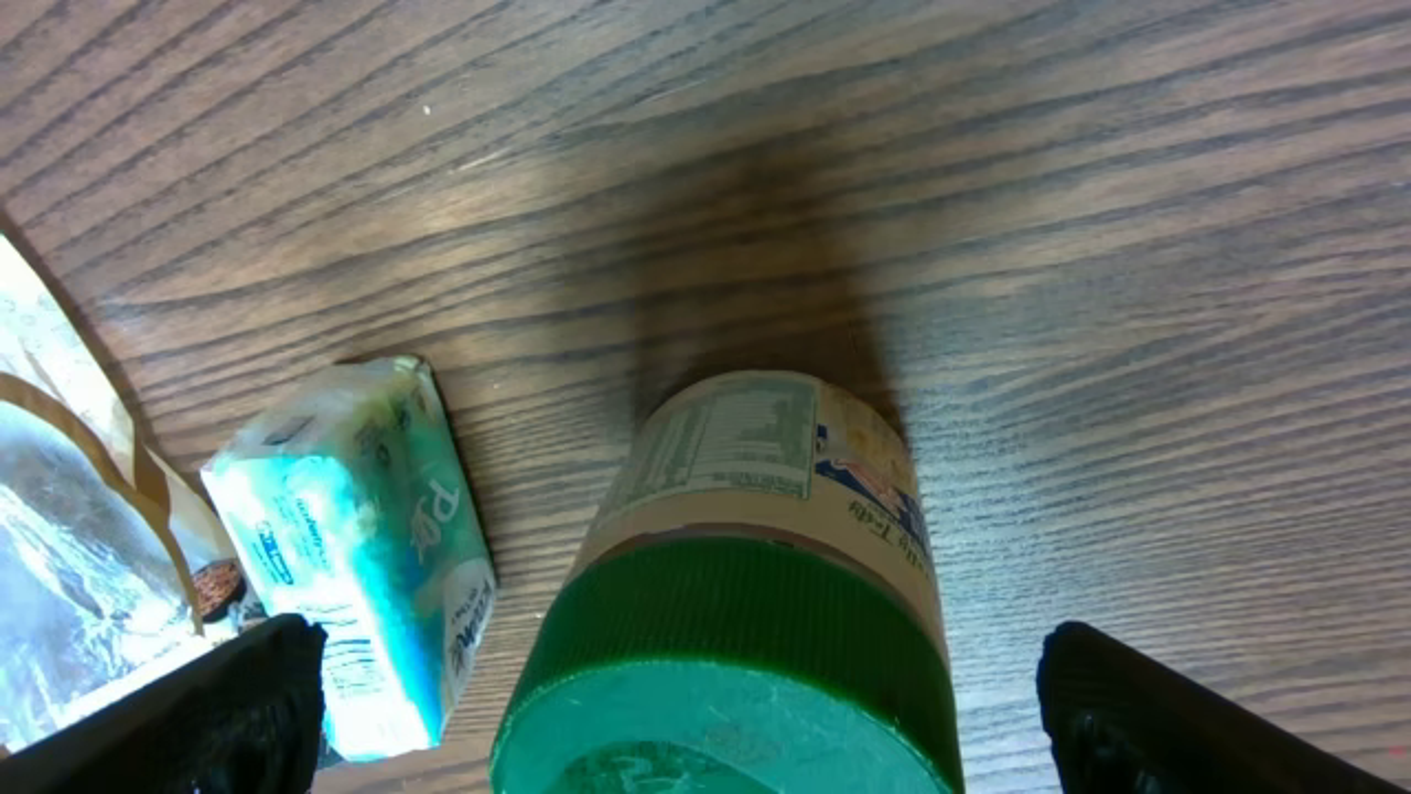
**Question:** With x increasing to the right across the image, is the x-coordinate of the green packet at pixel x=336, y=477 greater than that of the green-lidded jar?
(A) no
(B) yes
**Answer:** A

**Question:** To drag the green-lidded jar away from the green packet at pixel x=336, y=477, should I pull it rightward in the picture?
(A) yes
(B) no
**Answer:** A

**Question:** Does reaching the green packet at pixel x=336, y=477 with the camera take a longer move than reaching the green-lidded jar?
(A) no
(B) yes
**Answer:** B

**Question:** Suppose the green packet at pixel x=336, y=477 and the green-lidded jar were aligned directly in front of the lens, one behind the other. Which would hide the other, the green packet at pixel x=336, y=477 or the green-lidded jar?
(A) the green-lidded jar
(B) the green packet
**Answer:** A

**Question:** If the image is covered over from the top downward, is the green-lidded jar hidden before the green packet at pixel x=336, y=477?
(A) yes
(B) no
**Answer:** B

